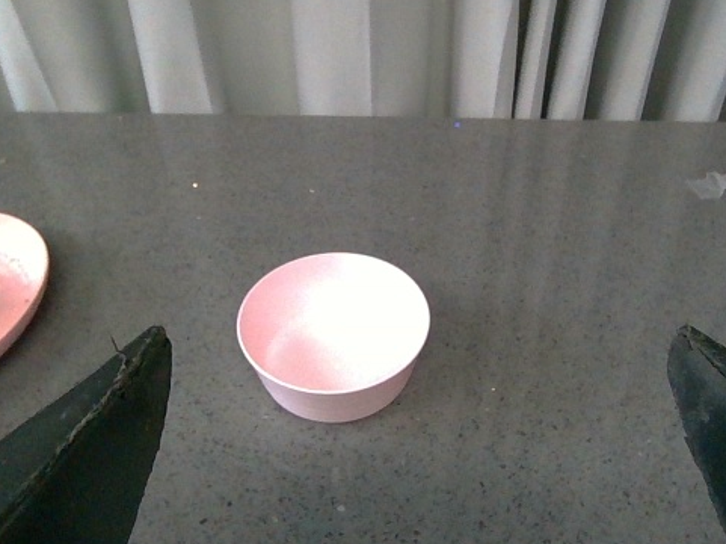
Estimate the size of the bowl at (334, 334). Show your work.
Physical span ≈ 12.1 cm
Edge pixels: (293, 261), (387, 406)
Span in the image = √((387 − 293)² + (406 − 261)²) = 173 px
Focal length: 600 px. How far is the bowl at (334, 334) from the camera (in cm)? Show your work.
Distance from the camera = focal length × physical span ÷ span in the image = 600 × 12.1 ÷ 173 = 42.0 cm
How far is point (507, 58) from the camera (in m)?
0.659
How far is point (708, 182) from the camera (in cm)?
60.7
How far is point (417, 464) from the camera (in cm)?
34.5
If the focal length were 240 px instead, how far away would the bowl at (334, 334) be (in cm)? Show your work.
Distance from the camera = focal length × physical span ÷ span in the image = 240 × 12.1 ÷ 173 = 16.8 cm
